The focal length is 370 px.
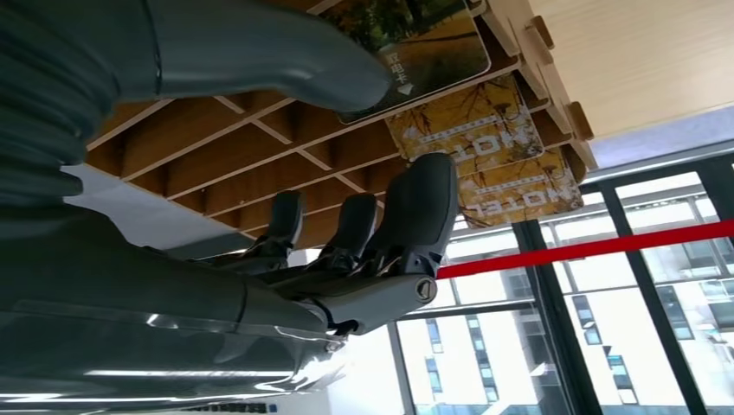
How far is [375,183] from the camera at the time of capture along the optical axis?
211 millimetres

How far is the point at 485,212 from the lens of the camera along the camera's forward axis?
21.7 centimetres

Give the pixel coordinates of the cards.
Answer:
(485, 146)
